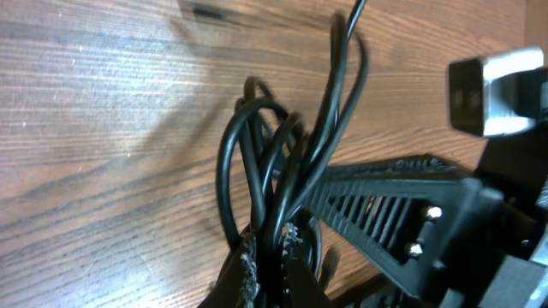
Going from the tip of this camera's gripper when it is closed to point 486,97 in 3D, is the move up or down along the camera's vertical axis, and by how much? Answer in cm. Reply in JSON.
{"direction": "up", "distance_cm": 6.1}

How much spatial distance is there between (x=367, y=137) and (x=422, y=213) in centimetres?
24.5

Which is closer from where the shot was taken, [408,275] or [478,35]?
[408,275]

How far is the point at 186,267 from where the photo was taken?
24.2 centimetres

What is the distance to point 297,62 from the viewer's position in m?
0.295

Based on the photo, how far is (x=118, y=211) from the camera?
0.690ft

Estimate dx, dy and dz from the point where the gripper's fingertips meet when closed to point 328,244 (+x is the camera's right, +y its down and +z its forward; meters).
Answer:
(0.065, 0.075, 0.240)

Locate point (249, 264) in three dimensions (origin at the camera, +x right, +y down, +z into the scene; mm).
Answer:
(-7, 29, 73)

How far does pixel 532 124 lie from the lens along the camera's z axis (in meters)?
0.122

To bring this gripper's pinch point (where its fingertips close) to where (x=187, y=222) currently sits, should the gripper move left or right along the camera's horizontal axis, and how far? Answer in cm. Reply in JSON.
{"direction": "left", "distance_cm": 7.5}

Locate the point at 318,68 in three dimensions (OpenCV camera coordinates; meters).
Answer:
(0.048, -0.096, 0.312)

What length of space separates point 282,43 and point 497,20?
56.5cm

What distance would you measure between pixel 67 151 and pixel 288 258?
0.620ft

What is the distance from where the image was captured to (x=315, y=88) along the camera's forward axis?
31.1cm

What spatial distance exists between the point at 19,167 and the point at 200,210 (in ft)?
0.418

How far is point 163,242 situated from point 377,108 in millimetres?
304

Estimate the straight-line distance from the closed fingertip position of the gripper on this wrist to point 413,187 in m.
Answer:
0.077

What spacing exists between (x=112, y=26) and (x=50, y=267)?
17.5cm

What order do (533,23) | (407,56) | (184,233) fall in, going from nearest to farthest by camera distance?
(184,233) → (407,56) → (533,23)

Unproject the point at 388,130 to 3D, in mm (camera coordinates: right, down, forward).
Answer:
(159, -34, 390)

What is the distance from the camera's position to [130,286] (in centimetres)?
21.8

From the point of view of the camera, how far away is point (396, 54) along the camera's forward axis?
39.1 centimetres

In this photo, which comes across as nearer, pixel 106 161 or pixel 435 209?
pixel 435 209

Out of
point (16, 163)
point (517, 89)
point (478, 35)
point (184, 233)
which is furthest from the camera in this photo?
point (478, 35)

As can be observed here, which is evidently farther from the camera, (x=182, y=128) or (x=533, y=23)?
(x=533, y=23)

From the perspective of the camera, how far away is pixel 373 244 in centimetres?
14.1

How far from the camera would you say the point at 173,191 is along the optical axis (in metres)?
0.232
